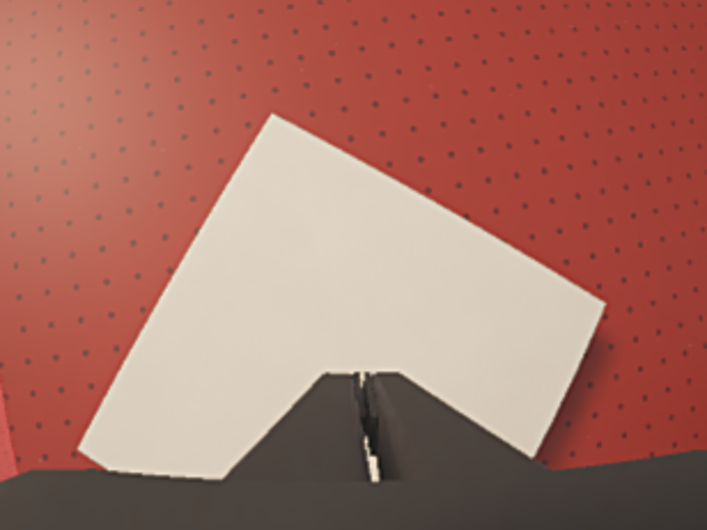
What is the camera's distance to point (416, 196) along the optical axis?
8.42 inches

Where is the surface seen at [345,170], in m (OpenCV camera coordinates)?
(-0.003, -0.035, 0.212)

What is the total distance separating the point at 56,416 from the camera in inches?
8.78

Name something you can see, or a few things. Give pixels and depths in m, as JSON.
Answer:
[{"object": "box", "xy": [336, 301], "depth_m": 0.206}]

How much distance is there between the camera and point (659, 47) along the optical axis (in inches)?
10.89

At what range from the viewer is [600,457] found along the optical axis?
0.245 m

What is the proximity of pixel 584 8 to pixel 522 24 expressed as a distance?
4.3 cm

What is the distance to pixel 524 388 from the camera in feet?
0.686

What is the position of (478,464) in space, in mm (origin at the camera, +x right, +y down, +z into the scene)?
(18, 29, 78)

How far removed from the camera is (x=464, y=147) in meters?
0.256

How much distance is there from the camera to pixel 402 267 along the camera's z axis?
21.0 cm

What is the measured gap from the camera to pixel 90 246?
9.21 inches
